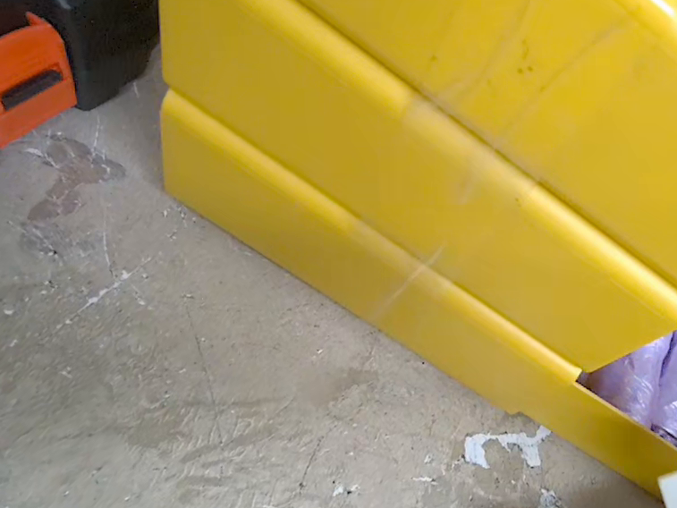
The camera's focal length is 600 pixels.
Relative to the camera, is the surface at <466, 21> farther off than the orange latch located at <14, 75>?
no
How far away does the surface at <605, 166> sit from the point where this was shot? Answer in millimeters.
Depth: 162 mm.
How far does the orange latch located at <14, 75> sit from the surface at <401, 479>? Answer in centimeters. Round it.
Close to 22 cm.
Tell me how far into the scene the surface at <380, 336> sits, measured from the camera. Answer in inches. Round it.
Roughly 13 in from the viewpoint.
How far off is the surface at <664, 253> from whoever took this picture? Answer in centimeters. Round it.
17 cm or so.
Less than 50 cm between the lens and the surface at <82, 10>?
yes
